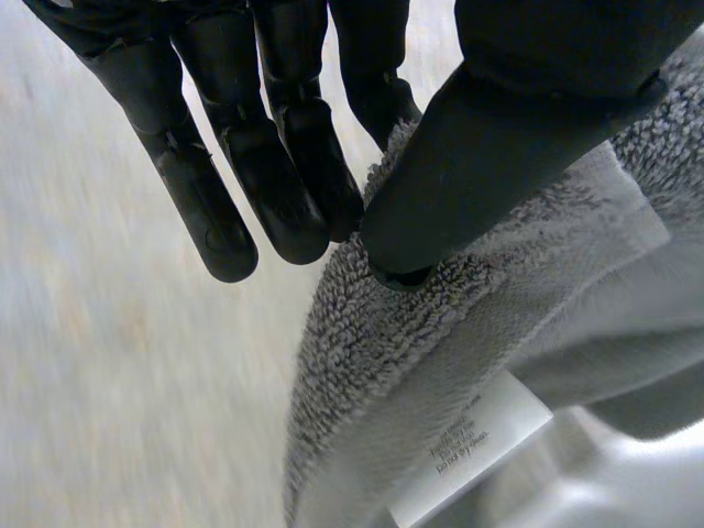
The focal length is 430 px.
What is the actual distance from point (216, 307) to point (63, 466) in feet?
0.705

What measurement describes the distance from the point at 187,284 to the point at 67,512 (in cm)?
25.1

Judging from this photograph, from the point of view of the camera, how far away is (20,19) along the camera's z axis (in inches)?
21.68

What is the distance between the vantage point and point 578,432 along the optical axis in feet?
1.988

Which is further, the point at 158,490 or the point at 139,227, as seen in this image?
the point at 139,227

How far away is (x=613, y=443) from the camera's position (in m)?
0.609

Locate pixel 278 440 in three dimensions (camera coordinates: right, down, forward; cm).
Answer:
(-8.5, 19.7, 49.0)

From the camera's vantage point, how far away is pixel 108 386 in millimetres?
456

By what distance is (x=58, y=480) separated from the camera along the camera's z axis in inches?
16.55

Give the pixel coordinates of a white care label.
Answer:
(473, 446)

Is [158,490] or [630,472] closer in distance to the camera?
[158,490]

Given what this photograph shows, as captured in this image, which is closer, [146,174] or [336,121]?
[146,174]

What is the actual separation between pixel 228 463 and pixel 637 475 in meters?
0.487

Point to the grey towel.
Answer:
(440, 331)

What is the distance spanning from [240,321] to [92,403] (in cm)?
17.2

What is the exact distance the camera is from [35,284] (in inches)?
18.32

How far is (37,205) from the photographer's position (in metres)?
0.490

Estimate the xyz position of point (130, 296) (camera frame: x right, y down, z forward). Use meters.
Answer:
(-0.254, 0.033, 0.490)

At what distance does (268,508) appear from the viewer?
18.34 inches
